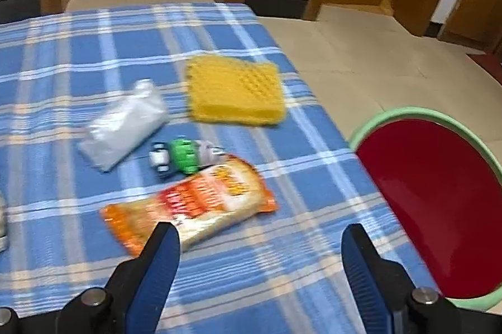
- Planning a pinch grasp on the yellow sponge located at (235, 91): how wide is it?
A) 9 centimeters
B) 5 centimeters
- A)
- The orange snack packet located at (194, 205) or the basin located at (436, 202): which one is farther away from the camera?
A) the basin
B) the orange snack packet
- A)
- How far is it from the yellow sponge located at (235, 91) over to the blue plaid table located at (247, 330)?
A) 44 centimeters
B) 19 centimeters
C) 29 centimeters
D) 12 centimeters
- B)
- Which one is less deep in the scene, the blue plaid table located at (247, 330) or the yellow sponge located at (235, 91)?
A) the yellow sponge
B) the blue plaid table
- B)
